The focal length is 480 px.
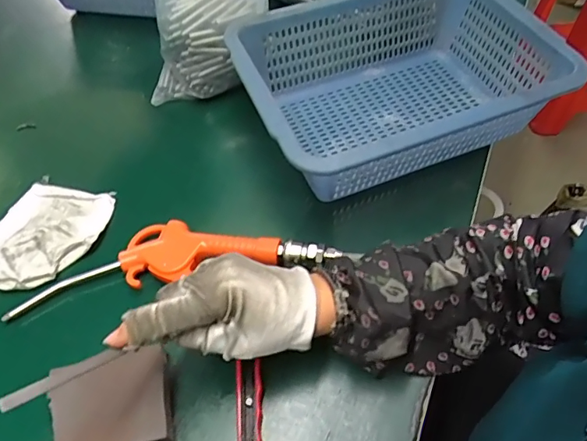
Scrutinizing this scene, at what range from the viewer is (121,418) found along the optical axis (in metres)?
0.34

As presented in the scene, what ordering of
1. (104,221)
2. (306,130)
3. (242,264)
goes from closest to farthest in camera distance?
(242,264) → (104,221) → (306,130)

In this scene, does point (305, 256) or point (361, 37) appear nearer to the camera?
point (305, 256)

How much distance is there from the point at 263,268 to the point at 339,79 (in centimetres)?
32.5

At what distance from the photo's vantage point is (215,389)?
37.7 cm

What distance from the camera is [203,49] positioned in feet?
1.73

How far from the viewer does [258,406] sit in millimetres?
355

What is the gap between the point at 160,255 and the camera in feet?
1.39

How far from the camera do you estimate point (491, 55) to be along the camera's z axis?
0.55m

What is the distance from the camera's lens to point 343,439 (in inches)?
13.62

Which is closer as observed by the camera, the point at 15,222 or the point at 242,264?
the point at 242,264

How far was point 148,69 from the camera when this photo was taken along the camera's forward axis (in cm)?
66.5

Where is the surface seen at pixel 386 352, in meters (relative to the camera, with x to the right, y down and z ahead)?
(0.066, 0.093, 0.336)

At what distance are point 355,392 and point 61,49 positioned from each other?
0.65 m

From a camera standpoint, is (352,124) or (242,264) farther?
(352,124)

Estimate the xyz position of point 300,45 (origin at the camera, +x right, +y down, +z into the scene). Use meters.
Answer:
(0.008, -0.199, 0.537)

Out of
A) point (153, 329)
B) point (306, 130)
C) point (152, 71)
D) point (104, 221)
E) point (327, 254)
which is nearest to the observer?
point (153, 329)

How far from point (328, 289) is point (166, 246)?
166mm

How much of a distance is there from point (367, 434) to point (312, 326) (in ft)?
0.30

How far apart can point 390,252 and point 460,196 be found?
0.16m

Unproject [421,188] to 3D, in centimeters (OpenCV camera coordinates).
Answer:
(13.2, -3.3, 48.5)

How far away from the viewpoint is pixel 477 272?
33.8cm

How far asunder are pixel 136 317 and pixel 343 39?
0.41m
